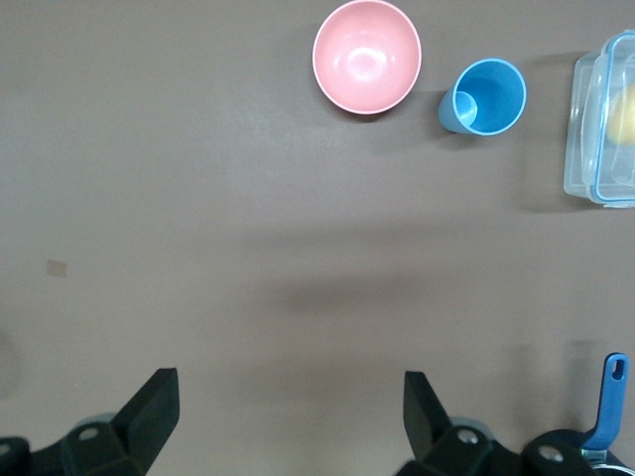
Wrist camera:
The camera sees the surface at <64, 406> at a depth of 620 mm.
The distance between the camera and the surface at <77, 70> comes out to 528 mm.
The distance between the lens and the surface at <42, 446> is 633 mm.
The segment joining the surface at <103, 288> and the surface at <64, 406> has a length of 218 mm.
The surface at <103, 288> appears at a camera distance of 583 mm.
